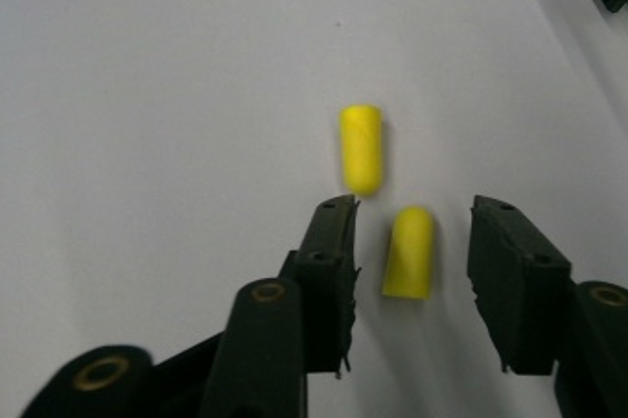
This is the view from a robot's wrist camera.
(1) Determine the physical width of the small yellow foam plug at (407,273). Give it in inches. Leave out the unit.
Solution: 0.4
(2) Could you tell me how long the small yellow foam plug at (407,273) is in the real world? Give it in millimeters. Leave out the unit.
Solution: 23
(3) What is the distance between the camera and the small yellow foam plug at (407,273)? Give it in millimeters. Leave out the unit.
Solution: 102
